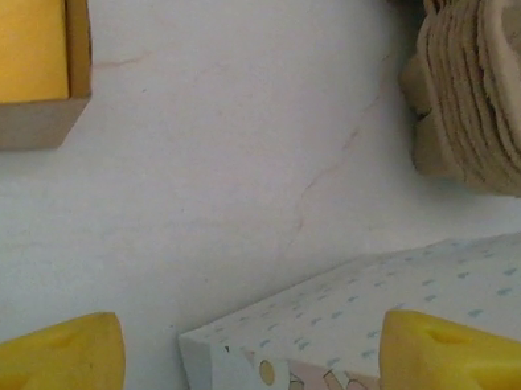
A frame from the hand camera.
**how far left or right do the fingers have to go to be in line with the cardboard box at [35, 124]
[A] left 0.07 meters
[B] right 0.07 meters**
A

